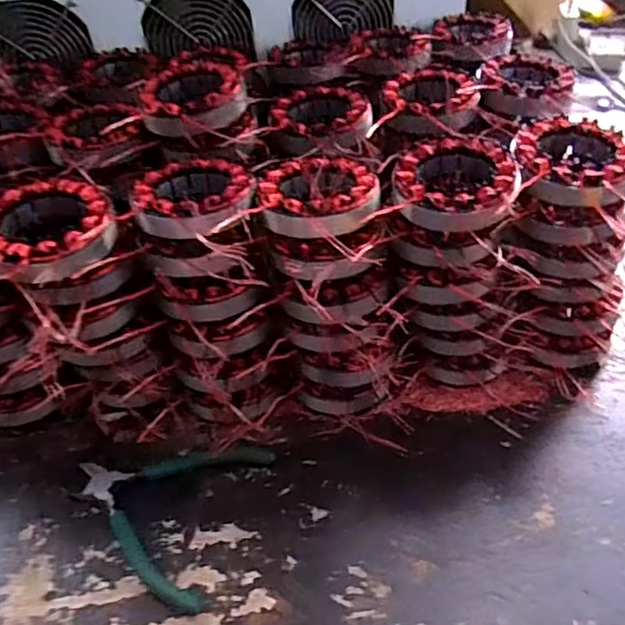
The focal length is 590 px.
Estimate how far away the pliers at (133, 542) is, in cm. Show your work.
Edges: (80, 464), (271, 463)
True span parallel to the image plane ≈ 14.1 cm
Span in the image = √((271 - 80)² + (464 - 463)²) = 191 px
Depth = focal length × true span / span in the image = 590 × 14.1 / 191 = 43.6 cm
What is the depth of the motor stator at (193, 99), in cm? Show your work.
Edges: (138, 99), (249, 99)
True span parallel to the image plane ≈ 9.2 cm
Span in the image = 249 - 138 = 111 px
Depth = focal length × true span / span in the image = 590 × 9.2 / 111 = 48.9 cm
